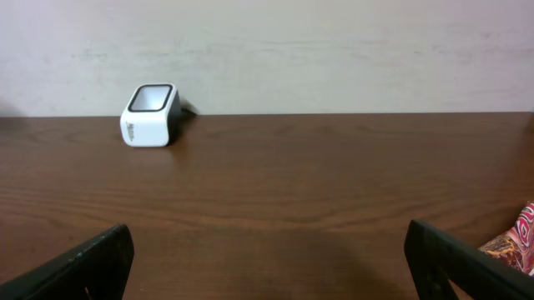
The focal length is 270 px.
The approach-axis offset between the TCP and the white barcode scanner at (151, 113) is 37.0 cm.
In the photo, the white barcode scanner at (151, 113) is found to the left of the gripper.
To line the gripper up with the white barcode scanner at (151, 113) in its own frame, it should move 19.5 cm to the left and 6.5 cm down.
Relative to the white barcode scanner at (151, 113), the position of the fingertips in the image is lower.
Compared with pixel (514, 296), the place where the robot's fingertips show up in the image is higher.
